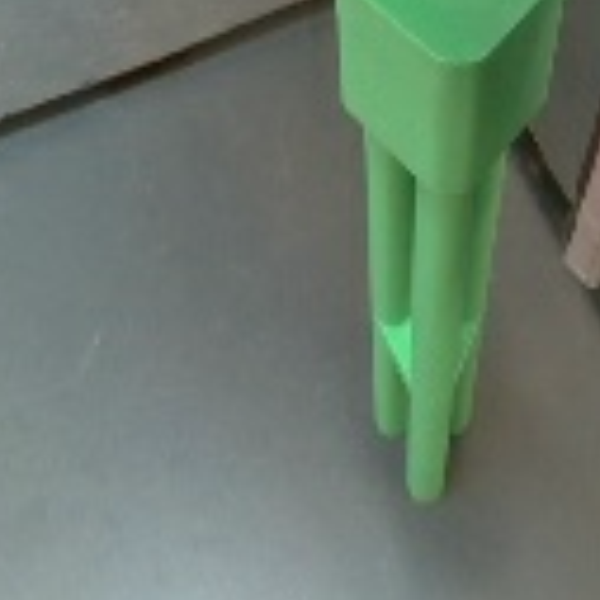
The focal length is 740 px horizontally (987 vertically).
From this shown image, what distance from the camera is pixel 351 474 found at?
24.4cm

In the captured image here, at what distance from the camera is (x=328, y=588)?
9.09 inches

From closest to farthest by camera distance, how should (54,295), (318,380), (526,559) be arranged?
1. (526,559)
2. (318,380)
3. (54,295)

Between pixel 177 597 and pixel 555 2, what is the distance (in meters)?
0.176

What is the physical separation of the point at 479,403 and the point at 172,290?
11.5cm

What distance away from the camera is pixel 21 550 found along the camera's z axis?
247mm

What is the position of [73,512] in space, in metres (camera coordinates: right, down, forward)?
(-0.071, 0.050, 0.250)

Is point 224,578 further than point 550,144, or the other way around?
point 550,144

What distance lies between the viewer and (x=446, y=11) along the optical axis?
0.372 feet

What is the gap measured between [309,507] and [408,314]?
0.069 m

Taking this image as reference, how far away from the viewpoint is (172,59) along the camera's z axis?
329 millimetres

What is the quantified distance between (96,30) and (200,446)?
5.69 inches

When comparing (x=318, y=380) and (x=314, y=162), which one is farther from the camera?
(x=314, y=162)

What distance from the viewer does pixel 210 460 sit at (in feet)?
0.825

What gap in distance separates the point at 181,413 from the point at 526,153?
0.152 metres

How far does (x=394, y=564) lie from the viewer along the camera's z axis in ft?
0.758

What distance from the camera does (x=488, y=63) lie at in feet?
0.364

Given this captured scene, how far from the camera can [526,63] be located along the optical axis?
120 mm

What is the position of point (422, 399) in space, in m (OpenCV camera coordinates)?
(0.032, 0.019, 0.194)

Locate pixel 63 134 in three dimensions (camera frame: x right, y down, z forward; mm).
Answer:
(-98, -52, 317)

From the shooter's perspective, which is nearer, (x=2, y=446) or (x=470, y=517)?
(x=470, y=517)

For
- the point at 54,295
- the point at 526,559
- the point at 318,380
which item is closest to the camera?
the point at 526,559

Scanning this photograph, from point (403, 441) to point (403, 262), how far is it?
76 millimetres
